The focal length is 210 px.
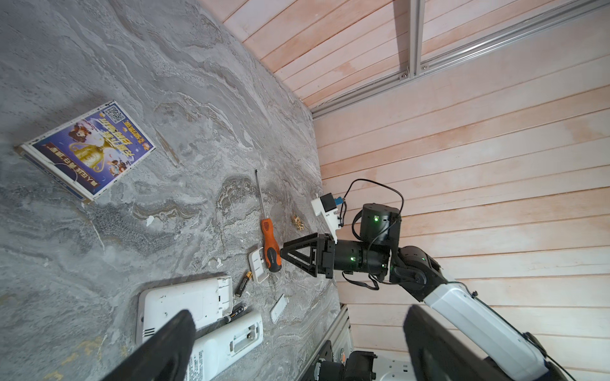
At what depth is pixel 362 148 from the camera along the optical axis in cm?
83.9

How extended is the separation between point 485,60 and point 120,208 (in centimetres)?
96.9

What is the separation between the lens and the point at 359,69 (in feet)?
2.40

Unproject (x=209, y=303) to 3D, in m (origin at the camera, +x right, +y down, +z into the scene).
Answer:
(-0.128, 0.142, 0.282)

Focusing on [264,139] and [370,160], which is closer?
[264,139]

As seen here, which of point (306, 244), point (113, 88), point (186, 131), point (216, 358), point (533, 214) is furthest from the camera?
point (533, 214)

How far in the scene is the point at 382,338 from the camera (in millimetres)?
780

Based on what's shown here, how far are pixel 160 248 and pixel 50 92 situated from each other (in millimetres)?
174

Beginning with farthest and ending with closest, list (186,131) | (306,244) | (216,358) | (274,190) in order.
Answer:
(274,190) → (306,244) → (186,131) → (216,358)

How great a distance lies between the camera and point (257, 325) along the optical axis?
1.146 ft

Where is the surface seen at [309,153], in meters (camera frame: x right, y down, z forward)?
(0.014, -0.117, 0.752)

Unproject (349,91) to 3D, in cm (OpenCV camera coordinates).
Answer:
(16.7, -35.1, 83.6)

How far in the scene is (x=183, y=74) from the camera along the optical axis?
0.34 metres

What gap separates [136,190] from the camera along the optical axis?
245 mm

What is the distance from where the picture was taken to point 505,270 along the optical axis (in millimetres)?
649

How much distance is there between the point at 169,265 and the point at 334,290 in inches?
23.63

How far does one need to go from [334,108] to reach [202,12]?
0.56 metres

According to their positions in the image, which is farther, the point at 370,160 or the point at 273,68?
the point at 370,160

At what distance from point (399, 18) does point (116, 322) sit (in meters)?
0.78

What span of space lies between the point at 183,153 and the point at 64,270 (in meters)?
0.18

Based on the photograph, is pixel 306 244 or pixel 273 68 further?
pixel 273 68

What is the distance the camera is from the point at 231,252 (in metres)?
0.35

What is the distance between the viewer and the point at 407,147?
776 mm
